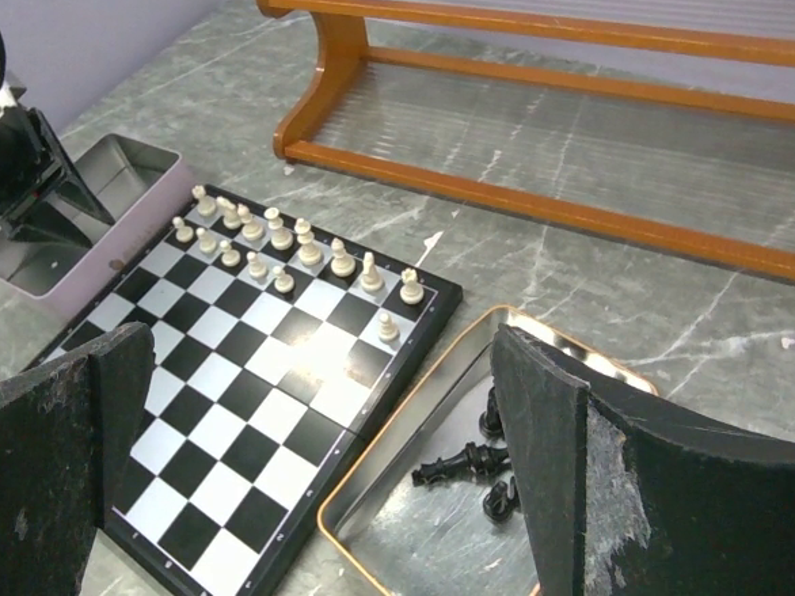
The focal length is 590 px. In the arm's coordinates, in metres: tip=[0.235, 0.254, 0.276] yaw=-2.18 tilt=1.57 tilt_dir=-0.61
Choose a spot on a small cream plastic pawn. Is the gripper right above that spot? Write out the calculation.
Small cream plastic pawn: at (369, 277)
Going straight down, the gripper lands at: (416, 581)
Gap right in the picture ≈ -0.017 m
Gap up in the picture ≈ 0.209 m
Picture right, in the arm's axes = (cos(yaw), sin(yaw)) = (cos(-2.18), sin(-2.18)) = (-0.572, -0.820)
Picture up, in the arm's axes = (-sin(yaw), cos(yaw)) = (0.820, -0.572)
Move = gap right × picture right + gap up × picture up = -0.017 × (-0.572, -0.820) + 0.209 × (0.820, -0.572) = (0.181, -0.106) m
Target = tip + move = (0.235, 0.254) + (0.181, -0.106) = (0.416, 0.148) m
Distance to move = √(0.181² + (-0.106)²) = 0.210 m
Lined up (within 0.02 m)? 0.210 ≥ 0.02, so no
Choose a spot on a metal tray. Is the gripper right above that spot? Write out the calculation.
Metal tray: at (414, 534)
Going straight down, the gripper lands at: (416, 581)
Gap right in the picture ≈ 0.001 m
Gap up in the picture ≈ 0.027 m
Picture right, in the arm's axes = (cos(yaw), sin(yaw)) = (cos(-2.18), sin(-2.18)) = (-0.572, -0.820)
Picture up, in the arm's axes = (-sin(yaw), cos(yaw)) = (0.820, -0.572)
Move = gap right × picture right + gap up × picture up = 0.001 × (-0.572, -0.820) + 0.027 × (0.820, -0.572) = (0.022, -0.016) m
Target = tip + move = (0.235, 0.254) + (0.022, -0.016) = (0.257, 0.238) m
Distance to move = √(0.022² + (-0.016)²) = 0.027 m
Lined up (within 0.02 m)? 0.027 ≥ 0.02, so no
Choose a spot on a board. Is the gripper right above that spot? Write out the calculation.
Board: at (282, 379)
Going straight down, the gripper lands at: (416, 581)
Gap right in the picture ≈ -0.086 m
Gap up in the picture ≈ 0.135 m
Picture right, in the arm's axes = (cos(yaw), sin(yaw)) = (cos(-2.18), sin(-2.18)) = (-0.572, -0.820)
Picture up, in the arm's axes = (-sin(yaw), cos(yaw)) = (0.820, -0.572)
Move = gap right × picture right + gap up × picture up = -0.086 × (-0.572, -0.820) + 0.135 × (0.820, -0.572) = (0.160, -0.007) m
Target = tip + move = (0.235, 0.254) + (0.160, -0.007) = (0.395, 0.247) m
Distance to move = √(0.160² + (-0.007)²) = 0.160 m
Lined up (within 0.02 m)? 0.160 ≥ 0.02, so no
